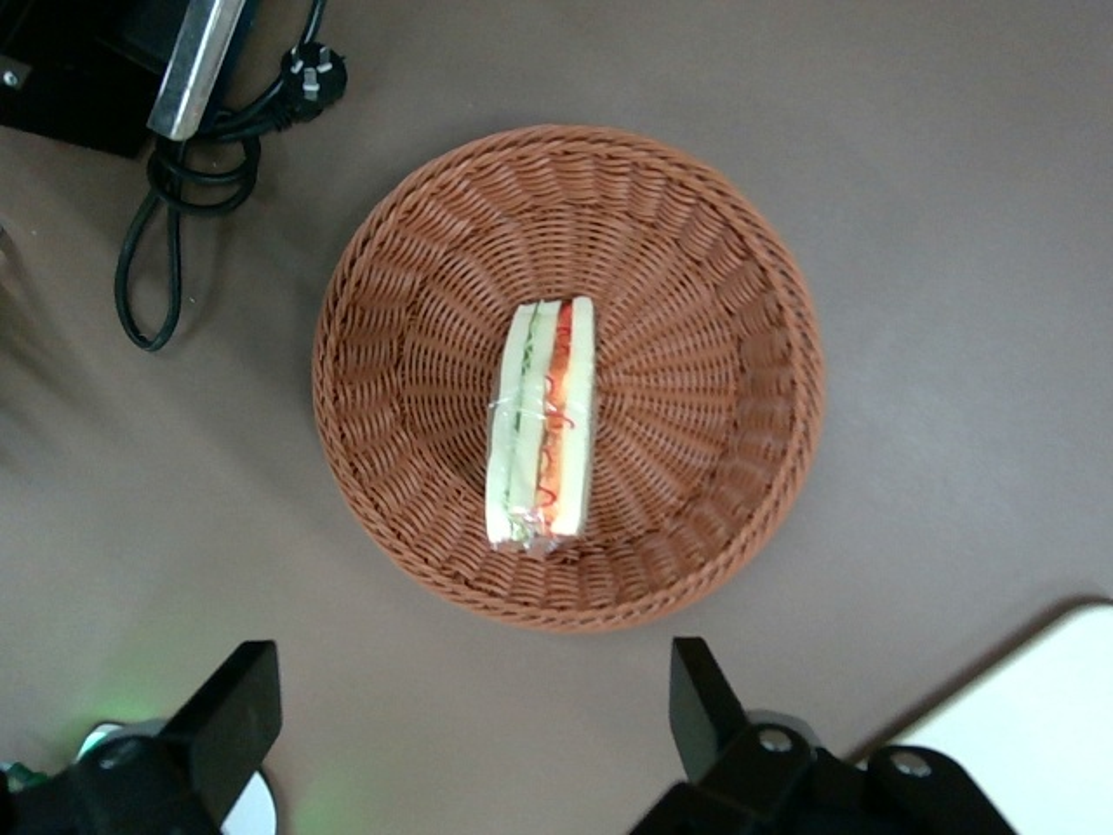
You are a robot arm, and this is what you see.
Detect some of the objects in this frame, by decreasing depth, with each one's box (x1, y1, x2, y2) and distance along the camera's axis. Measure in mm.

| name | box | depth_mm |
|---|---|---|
| brown wicker basket | [315, 125, 823, 631] | 411 |
| black power cable | [115, 0, 346, 351] | 385 |
| wrapped sandwich | [485, 297, 595, 553] | 353 |

